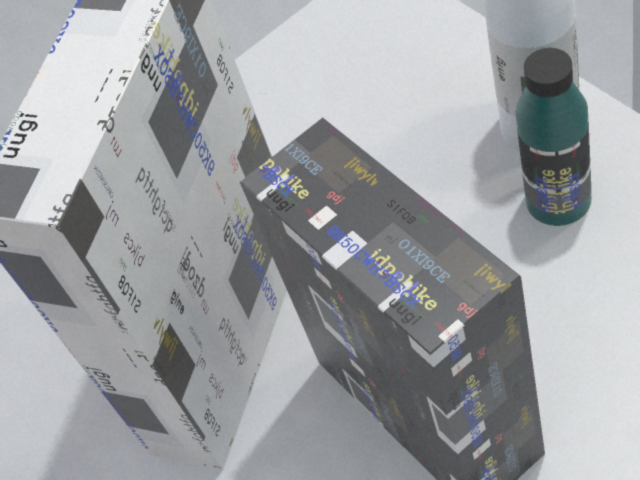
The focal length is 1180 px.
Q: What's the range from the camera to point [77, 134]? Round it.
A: 59 cm
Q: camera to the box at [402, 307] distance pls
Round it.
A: 58 cm
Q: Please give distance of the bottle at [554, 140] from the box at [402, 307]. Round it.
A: 23 cm
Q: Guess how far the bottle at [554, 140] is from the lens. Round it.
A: 76 cm
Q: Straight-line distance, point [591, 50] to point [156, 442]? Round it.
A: 150 cm
